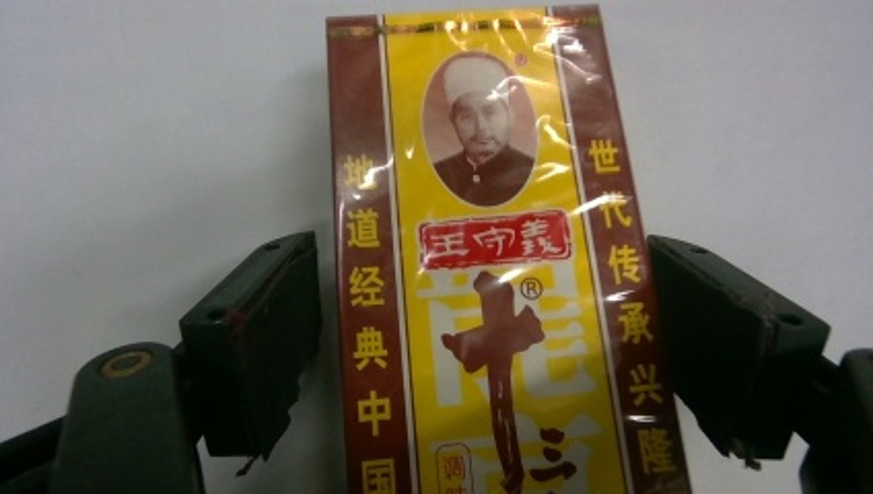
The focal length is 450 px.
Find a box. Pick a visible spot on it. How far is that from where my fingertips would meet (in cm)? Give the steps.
Where the fingertips would meet: at (474, 277), depth: about 11.4 cm
Box: at (495, 256), depth: about 8.4 cm
Forward = object depth - fingertip depth = 8.4 - 11.4 = -3.0 cm
Right of the fingertips: about 0.1 cm
Down from the fingertips: about -0.6 cm
Distance = sqrt(forward^2 + right^2 + down^2) = sqrt((-3.0)^2 + 0.1^2 + (-0.6)^2) = 3.1 cm
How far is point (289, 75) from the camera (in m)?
0.117
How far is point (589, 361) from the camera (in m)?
0.081
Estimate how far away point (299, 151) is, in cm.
11.3
